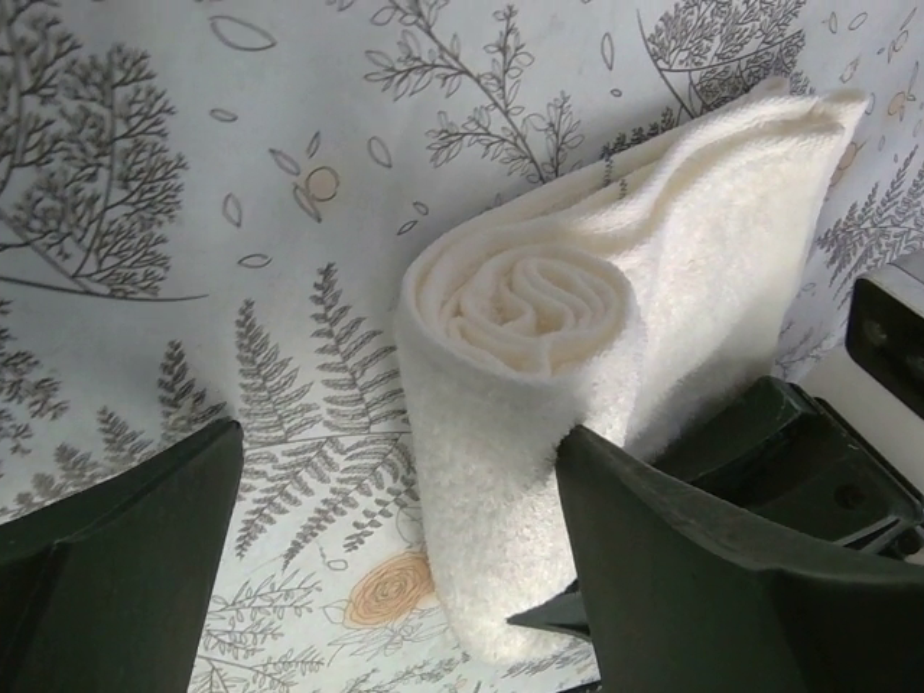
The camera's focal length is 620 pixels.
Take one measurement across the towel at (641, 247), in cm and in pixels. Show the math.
Real size ≈ 17.0 cm
Endpoints: (425, 540), (766, 79)
Size in pixels = √((766 - 425)² + (540 - 79)²) = 573 px
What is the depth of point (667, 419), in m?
0.22
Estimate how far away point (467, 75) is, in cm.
13.1
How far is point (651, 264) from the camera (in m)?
0.17
